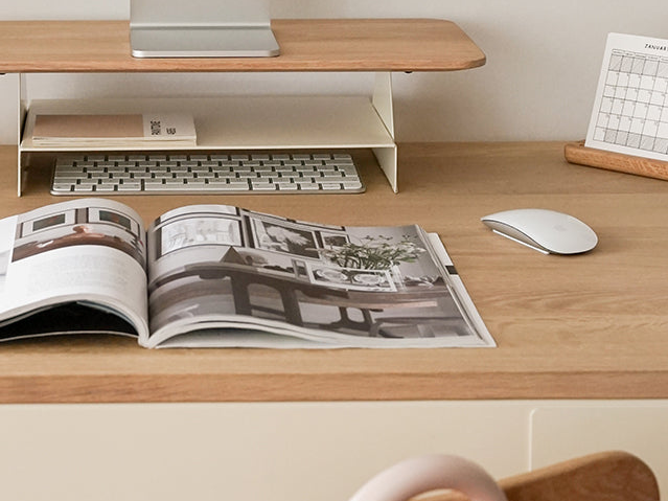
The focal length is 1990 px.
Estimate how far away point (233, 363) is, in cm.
136.5
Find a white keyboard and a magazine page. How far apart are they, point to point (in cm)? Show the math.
White keyboard: at (204, 174), depth ≈ 169.4 cm
Magazine page: at (301, 282), depth ≈ 144.8 cm
Gap across the image ≈ 8.7 cm
Depth gap = 169.4 − 144.8 = 24.6 cm
Total distance = √(gap across the image² + depth gap²) = √(8.7² + 24.6²) = 26.1 cm
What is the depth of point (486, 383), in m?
1.356
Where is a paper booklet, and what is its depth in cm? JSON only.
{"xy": [153, 282], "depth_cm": 144.3}
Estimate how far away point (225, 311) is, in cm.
138.7
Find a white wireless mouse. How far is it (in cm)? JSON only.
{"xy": [543, 230], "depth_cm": 153.6}
